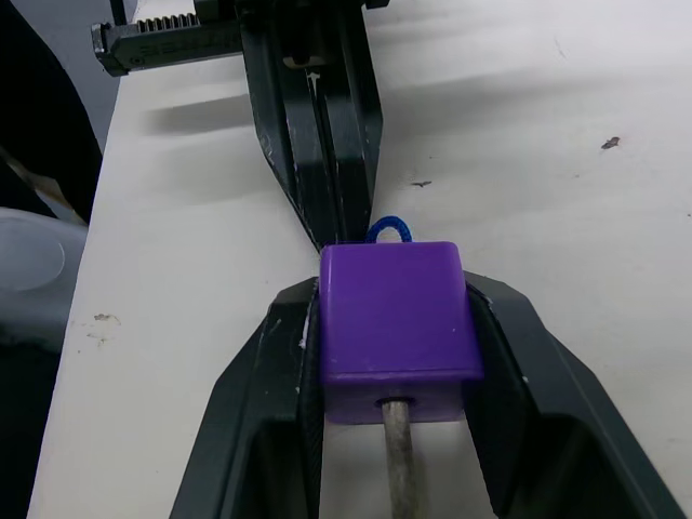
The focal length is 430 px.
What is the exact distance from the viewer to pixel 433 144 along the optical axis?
13.6 cm

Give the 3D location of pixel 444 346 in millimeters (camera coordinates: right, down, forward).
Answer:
(17, 16, 74)

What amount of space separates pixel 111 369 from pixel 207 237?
0.043 metres

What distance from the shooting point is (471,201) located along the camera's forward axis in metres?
0.124

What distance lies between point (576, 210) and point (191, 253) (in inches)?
4.39

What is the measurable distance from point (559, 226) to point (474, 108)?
2.05 inches

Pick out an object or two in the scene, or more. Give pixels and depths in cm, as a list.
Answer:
- purple block (394,313): 7.8 cm

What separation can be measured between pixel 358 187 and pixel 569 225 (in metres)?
0.062

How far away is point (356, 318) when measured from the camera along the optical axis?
7.7cm

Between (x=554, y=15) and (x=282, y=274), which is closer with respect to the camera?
(x=282, y=274)

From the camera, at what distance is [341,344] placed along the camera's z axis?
75mm

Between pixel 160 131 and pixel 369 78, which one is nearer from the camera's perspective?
pixel 369 78

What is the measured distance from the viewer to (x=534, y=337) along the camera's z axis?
6.7 cm

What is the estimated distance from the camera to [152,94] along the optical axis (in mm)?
161

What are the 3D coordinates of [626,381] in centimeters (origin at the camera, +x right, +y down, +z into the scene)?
(6.4, 2.8, 9.5)

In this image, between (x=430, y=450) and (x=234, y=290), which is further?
(x=234, y=290)

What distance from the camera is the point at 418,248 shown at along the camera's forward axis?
0.086 meters

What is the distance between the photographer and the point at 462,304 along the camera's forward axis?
7.9cm
